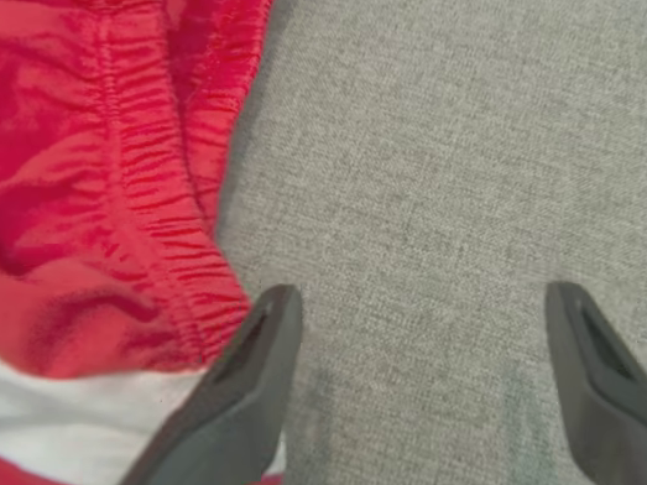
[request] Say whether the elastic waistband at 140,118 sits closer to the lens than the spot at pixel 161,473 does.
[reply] No.
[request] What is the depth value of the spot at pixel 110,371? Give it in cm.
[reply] Close to 10 centimeters.
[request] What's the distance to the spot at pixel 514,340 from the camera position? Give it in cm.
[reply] I'd say 15 centimeters.
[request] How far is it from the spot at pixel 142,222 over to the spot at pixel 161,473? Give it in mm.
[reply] I'd say 83 millimeters.
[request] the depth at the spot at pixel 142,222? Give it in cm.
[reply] Maybe 14 centimeters.
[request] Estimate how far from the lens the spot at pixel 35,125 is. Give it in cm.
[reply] 15 centimeters.
